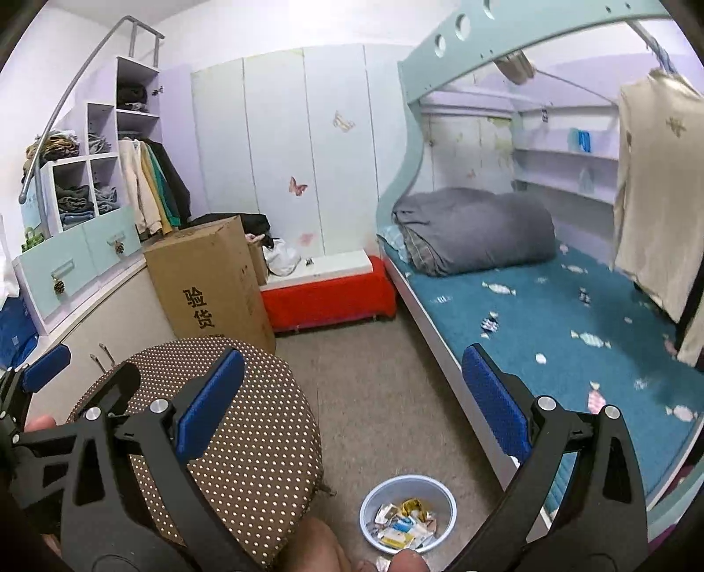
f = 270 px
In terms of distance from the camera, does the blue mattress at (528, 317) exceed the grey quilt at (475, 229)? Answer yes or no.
no
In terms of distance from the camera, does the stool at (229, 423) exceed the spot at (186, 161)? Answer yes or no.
no
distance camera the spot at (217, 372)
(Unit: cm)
8.8 cm
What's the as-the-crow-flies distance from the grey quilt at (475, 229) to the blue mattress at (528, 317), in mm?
523 mm
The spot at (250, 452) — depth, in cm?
28.0 cm
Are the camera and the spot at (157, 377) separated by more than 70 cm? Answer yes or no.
no
